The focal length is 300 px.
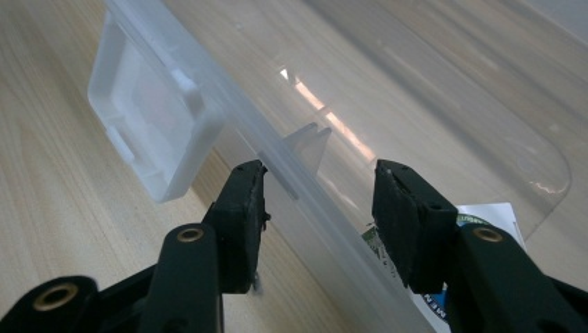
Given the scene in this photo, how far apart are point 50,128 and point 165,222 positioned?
9.9cm

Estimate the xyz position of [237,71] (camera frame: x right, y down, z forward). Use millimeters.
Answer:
(-39, -67, 212)

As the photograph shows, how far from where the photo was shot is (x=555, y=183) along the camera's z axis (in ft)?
0.621

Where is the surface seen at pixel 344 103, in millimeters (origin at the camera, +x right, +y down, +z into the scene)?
(35, -43, 205)

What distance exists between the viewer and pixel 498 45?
23.6 centimetres

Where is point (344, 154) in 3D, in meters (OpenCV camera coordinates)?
(0.032, -0.007, 0.189)

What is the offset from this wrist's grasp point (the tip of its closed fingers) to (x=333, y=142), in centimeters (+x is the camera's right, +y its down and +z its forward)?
(1.7, -2.2, 8.0)

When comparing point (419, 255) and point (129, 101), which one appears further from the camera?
point (129, 101)

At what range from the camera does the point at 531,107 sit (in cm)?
21.2

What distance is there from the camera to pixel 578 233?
0.177 metres

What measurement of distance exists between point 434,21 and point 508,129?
10.5 cm

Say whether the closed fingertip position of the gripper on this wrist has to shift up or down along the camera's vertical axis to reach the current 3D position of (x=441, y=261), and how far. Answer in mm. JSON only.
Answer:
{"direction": "down", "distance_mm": 17}

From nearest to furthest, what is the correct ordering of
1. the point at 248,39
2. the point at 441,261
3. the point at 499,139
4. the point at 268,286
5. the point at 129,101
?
the point at 441,261
the point at 129,101
the point at 268,286
the point at 499,139
the point at 248,39

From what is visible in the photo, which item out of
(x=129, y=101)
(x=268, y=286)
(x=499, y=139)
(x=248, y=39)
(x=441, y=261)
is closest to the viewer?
(x=441, y=261)

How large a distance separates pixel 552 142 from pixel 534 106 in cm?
2.9

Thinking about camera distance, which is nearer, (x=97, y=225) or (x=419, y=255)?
(x=419, y=255)

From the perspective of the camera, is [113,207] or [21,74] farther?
[21,74]

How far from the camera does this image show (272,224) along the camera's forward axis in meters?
0.170

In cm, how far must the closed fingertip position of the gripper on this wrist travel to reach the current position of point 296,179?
6.8

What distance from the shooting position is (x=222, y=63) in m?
0.214

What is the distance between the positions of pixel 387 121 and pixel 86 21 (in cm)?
23.7

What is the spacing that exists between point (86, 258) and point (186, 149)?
0.352 ft

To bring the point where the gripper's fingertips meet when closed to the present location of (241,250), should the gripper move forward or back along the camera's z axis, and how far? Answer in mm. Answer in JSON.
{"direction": "back", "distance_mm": 38}

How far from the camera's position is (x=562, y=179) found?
19.1cm

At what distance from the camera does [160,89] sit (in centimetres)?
11.0

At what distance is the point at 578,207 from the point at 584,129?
6.1cm

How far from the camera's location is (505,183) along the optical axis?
0.615 feet
